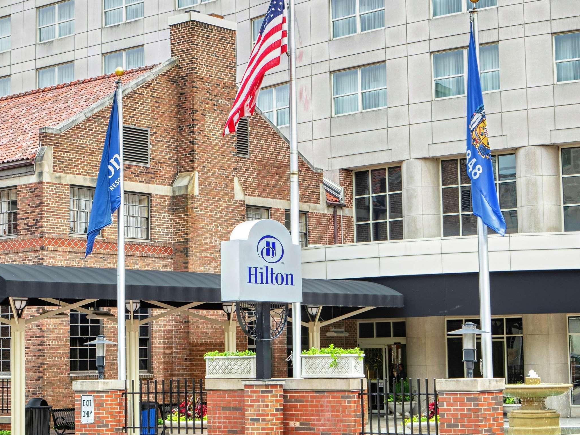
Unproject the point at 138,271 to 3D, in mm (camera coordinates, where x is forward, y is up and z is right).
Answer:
(28119, -1323, -3723)

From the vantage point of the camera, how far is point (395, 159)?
40673mm

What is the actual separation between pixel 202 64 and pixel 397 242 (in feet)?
27.5

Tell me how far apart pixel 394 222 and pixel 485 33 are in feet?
24.1

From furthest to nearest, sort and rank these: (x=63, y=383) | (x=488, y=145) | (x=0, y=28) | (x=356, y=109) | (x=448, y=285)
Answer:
(x=0, y=28) > (x=356, y=109) > (x=448, y=285) > (x=63, y=383) > (x=488, y=145)

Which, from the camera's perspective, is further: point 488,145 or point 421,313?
point 421,313

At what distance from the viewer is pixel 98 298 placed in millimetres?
25399

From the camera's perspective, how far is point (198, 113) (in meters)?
33.9

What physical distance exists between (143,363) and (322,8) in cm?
1720

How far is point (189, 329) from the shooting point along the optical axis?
111ft

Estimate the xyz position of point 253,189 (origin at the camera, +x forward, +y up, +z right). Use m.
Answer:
(35.82, 0.88, -1.15)

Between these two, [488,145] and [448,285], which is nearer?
[488,145]

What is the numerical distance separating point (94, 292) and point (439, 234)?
17097 mm

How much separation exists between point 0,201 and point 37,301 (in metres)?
5.63

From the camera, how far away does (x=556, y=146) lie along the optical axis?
37.8 m

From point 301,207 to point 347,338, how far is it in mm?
5269

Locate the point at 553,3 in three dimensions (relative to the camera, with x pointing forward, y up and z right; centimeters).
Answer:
(3764, 697, 859)

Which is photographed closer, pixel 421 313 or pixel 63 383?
pixel 63 383

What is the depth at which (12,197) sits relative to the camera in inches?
1218

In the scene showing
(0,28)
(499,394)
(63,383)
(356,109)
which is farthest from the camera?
(0,28)

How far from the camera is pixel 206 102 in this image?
34.2m

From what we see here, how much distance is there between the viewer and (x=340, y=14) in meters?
43.1

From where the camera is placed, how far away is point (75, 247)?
30526 millimetres
